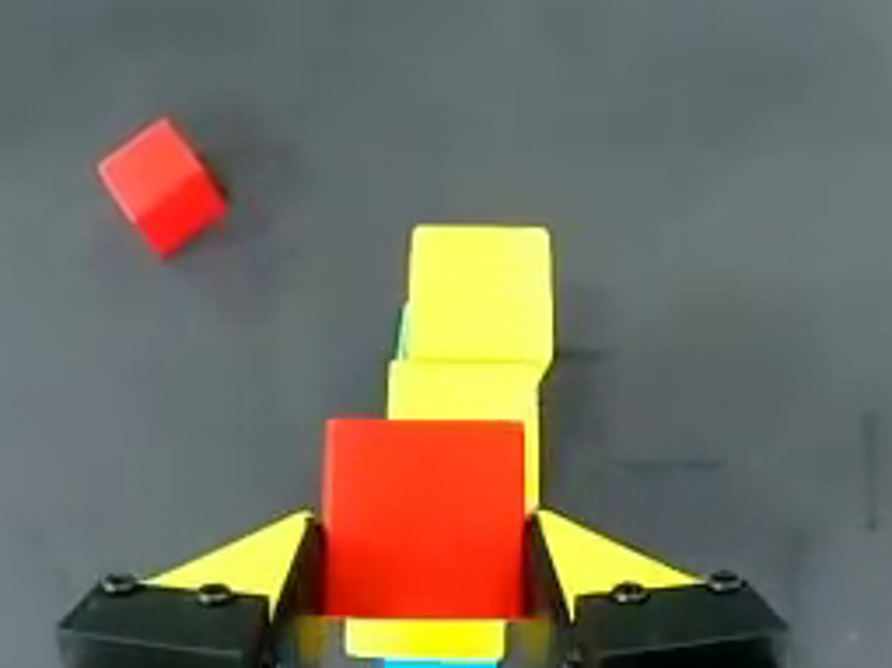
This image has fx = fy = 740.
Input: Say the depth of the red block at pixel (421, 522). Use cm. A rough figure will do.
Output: 11 cm.
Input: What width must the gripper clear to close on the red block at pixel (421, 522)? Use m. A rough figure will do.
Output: 0.03 m.
